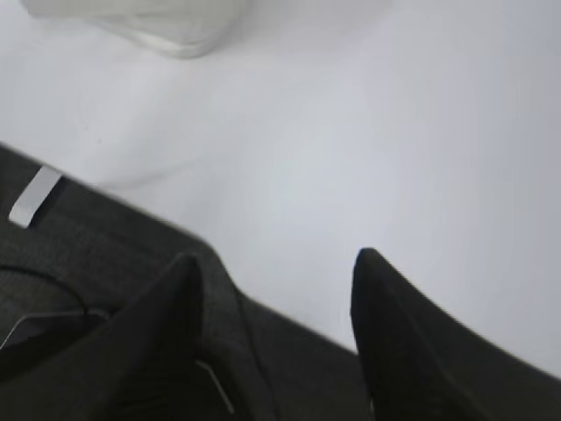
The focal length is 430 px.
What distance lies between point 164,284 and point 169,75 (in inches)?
13.52

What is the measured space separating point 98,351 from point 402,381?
55mm

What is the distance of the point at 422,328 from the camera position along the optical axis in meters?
0.08

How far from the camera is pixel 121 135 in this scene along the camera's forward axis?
1.233 feet

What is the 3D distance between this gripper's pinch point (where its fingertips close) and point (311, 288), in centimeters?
19.5

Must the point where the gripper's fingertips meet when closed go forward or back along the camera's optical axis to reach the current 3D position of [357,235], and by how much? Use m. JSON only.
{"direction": "forward", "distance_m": 0.208}

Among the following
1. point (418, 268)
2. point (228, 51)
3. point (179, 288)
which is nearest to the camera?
point (179, 288)

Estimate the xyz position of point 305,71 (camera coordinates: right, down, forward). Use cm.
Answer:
(2.2, -11.6, 40.5)

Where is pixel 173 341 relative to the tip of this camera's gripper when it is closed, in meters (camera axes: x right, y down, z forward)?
(-0.022, 0.006, -0.028)

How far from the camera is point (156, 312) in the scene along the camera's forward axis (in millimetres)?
86

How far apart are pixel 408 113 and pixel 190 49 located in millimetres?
200

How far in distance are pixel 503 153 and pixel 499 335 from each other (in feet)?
0.49

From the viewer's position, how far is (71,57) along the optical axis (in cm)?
41.8

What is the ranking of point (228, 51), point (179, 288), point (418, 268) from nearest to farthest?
1. point (179, 288)
2. point (418, 268)
3. point (228, 51)

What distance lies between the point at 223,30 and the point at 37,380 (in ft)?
1.21

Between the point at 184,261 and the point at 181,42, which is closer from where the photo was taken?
the point at 184,261

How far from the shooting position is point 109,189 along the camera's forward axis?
351 mm

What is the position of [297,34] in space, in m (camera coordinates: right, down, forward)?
(0.015, -0.158, 0.425)

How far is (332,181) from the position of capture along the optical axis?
1.151 feet

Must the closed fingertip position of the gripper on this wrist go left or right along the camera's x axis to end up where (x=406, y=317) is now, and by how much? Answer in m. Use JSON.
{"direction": "right", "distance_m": 0.025}

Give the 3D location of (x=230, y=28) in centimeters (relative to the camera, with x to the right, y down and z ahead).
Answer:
(-5.2, -16.5, 43.0)

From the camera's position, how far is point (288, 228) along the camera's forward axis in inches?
13.09

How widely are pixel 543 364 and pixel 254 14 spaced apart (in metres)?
0.39

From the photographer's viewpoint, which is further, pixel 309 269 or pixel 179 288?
pixel 309 269

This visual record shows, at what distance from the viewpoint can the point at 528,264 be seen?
31.6 cm

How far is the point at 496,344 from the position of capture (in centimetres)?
29.0

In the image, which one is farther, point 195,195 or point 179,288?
point 195,195
